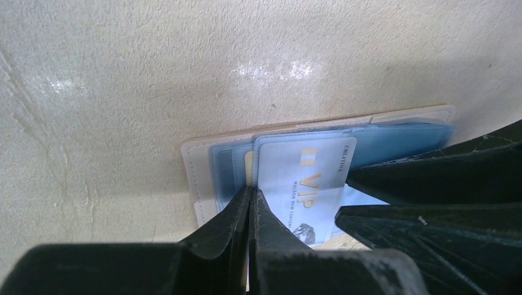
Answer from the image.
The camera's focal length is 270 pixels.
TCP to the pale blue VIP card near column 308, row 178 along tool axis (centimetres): 1.1
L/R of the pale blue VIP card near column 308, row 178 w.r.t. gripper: right
